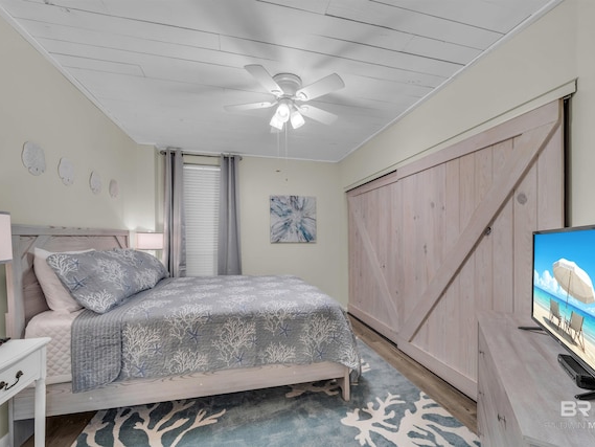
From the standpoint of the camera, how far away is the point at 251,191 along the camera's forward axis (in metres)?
4.09

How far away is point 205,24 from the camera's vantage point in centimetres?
153

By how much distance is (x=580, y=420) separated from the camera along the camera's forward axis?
70 cm

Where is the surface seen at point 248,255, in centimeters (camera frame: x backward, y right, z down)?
(-406, -77, 51)

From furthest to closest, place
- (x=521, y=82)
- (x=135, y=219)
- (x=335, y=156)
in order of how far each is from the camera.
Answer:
(x=335, y=156) > (x=135, y=219) > (x=521, y=82)

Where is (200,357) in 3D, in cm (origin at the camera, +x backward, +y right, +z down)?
(-169, -63, 87)

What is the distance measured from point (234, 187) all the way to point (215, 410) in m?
2.83

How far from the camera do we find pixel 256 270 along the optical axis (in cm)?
408

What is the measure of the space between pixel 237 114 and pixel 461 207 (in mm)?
2252

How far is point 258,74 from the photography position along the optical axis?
1692 millimetres

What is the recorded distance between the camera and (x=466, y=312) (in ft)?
6.69

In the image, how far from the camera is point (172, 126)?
9.74 feet

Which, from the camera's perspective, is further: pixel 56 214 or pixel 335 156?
pixel 335 156

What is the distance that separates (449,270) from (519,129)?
1132 millimetres

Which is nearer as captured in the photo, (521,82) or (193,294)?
(521,82)

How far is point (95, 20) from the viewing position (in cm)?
150

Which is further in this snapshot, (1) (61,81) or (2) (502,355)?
(1) (61,81)

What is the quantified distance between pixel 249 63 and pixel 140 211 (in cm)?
256

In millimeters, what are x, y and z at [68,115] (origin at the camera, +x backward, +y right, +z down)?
(-2099, -1856, -870)

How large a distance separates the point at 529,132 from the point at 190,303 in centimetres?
249

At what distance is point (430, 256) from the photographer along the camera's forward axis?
2.40m

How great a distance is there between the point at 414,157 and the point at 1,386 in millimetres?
3129

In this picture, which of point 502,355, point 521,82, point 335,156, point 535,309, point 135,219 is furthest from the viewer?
point 335,156
